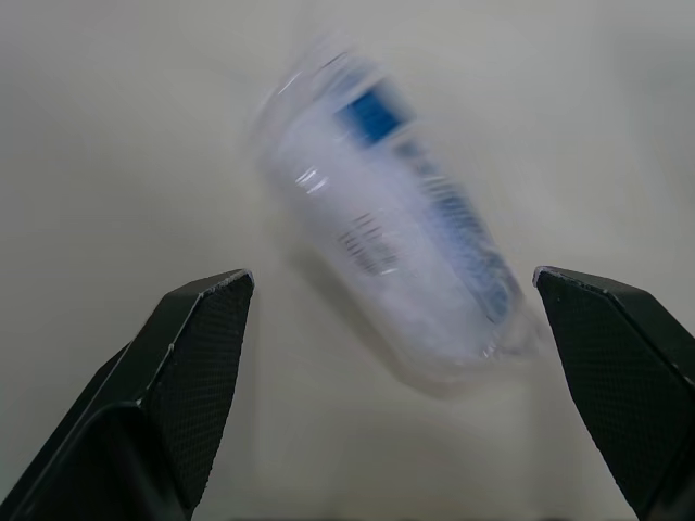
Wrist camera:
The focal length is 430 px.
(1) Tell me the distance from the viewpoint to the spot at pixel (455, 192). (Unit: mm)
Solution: Somewhere near 110 millimeters.
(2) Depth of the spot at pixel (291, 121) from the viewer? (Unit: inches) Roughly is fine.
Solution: Approximately 4 inches.
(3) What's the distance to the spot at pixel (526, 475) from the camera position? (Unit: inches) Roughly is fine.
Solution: About 4 inches.
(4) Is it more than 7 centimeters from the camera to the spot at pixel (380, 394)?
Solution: yes
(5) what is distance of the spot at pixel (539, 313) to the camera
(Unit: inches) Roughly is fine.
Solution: Approximately 4 inches.
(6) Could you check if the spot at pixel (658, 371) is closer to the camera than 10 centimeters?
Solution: yes
